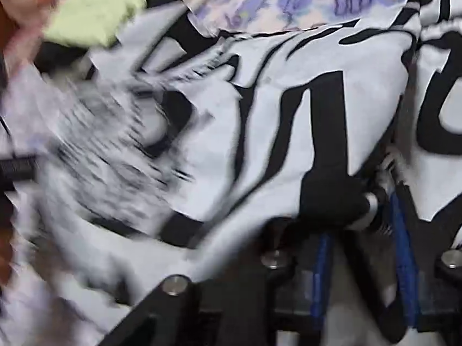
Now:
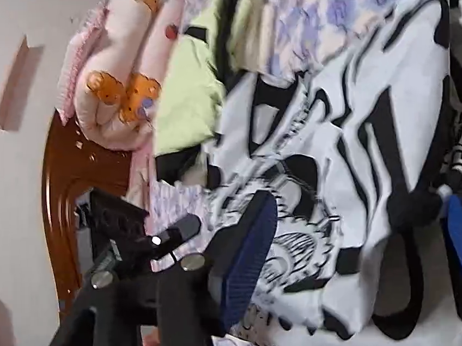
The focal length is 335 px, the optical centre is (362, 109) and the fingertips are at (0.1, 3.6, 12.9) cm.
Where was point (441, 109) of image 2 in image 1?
[392, 119]
